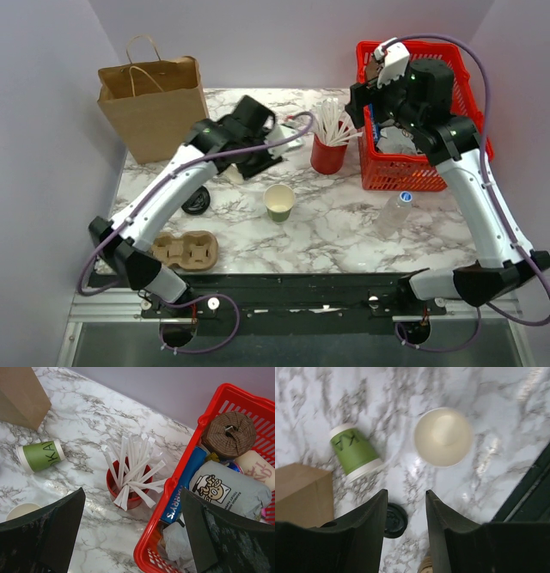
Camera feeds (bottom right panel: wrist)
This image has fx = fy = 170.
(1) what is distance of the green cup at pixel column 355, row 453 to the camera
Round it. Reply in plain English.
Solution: Estimated at 33 cm.
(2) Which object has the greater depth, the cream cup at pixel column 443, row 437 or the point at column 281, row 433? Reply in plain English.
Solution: That would be the point at column 281, row 433.
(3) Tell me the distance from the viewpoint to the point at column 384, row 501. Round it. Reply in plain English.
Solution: 13 cm, roughly.
